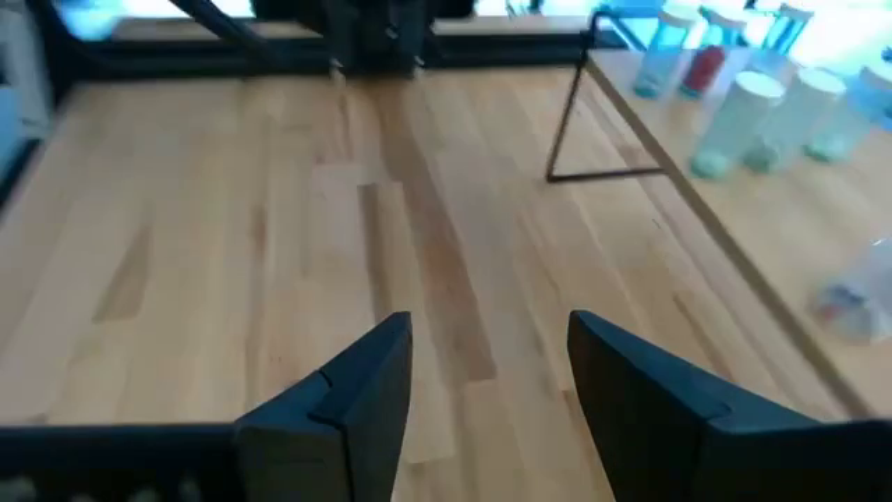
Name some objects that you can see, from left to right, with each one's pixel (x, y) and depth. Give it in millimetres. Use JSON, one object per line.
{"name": "clear plastic bottle", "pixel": [661, 59], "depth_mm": 330}
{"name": "clear plastic bottle", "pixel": [724, 31], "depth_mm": 315}
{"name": "clear plastic bottle", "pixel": [751, 95], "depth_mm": 252}
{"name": "clear plastic bottle", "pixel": [778, 32], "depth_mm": 345}
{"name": "clear plastic bottle", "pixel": [811, 94], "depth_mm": 256}
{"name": "clear plastic bottle", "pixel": [869, 98], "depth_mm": 279}

